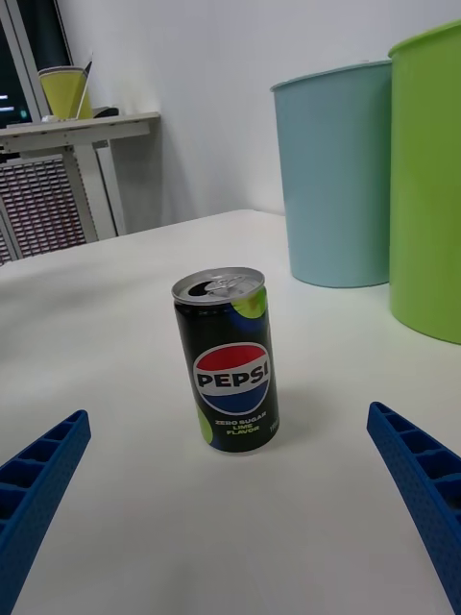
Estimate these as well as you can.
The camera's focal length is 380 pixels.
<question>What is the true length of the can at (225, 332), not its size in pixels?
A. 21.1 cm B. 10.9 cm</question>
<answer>B</answer>
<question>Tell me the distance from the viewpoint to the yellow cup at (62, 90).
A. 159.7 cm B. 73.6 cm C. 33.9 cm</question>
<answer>A</answer>
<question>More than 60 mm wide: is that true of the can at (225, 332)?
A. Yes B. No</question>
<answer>B</answer>
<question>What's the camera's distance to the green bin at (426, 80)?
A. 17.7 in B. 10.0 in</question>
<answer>B</answer>
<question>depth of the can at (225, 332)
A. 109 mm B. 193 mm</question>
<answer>B</answer>
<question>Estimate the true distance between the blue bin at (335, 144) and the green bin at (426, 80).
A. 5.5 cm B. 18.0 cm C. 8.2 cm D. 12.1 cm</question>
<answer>D</answer>
